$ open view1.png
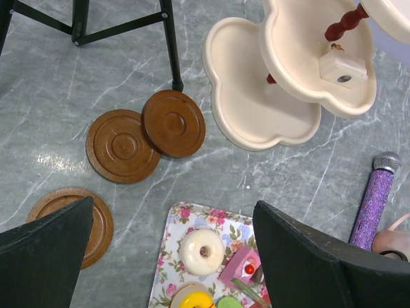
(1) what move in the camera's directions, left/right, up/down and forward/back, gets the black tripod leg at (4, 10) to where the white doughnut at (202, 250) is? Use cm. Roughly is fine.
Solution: right 19 / down 26 / forward 18
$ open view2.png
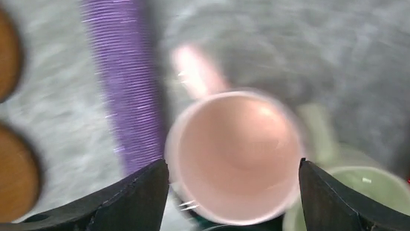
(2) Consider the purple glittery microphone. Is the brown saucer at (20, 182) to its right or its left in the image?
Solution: left
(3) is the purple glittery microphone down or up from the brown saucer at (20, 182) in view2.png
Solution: up
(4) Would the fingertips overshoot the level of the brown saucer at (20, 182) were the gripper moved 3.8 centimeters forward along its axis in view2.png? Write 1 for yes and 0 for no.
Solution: 0
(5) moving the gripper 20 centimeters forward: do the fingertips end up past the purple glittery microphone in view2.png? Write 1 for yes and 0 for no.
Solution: 1
